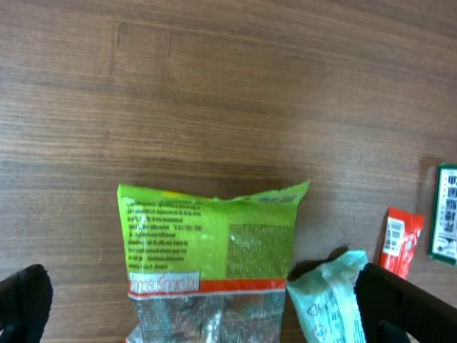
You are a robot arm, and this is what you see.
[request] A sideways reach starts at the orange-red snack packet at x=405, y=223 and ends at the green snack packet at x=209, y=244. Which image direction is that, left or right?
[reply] Left
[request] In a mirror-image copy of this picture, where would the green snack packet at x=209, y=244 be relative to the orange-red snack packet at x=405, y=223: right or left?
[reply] Right
